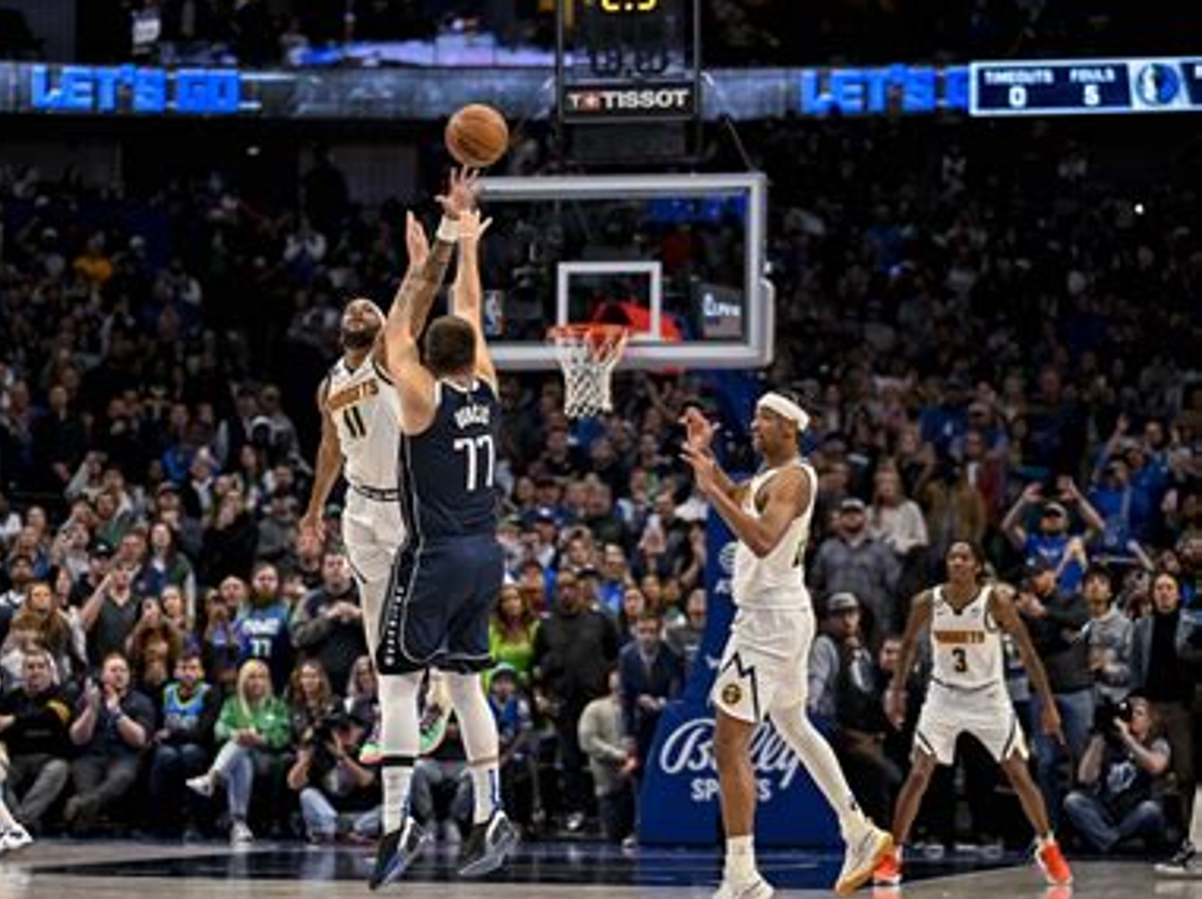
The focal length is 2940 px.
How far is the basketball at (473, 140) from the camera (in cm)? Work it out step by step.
Opposite edges: (476, 103), (476, 169)
Real size ~ 27.3 cm
Size in the image = 169 - 103 = 66 px
Depth = focal length * real size / size in the image = 2940 * 27.3 / 66 = 1216.1 cm
